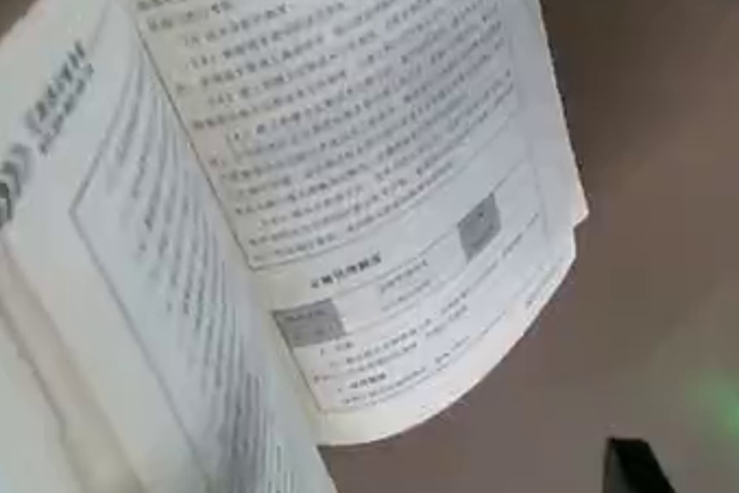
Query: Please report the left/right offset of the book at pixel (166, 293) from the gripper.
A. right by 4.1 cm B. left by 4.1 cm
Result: B
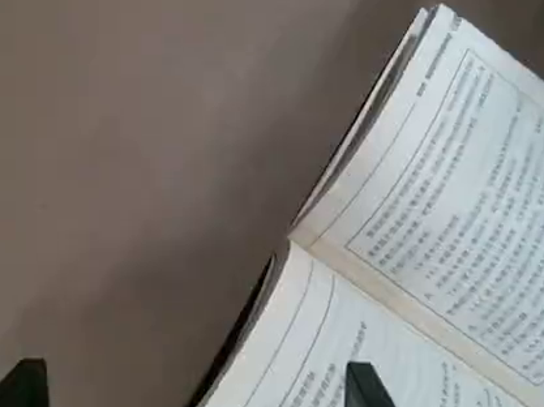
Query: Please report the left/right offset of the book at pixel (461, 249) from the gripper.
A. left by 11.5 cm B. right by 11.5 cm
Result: B
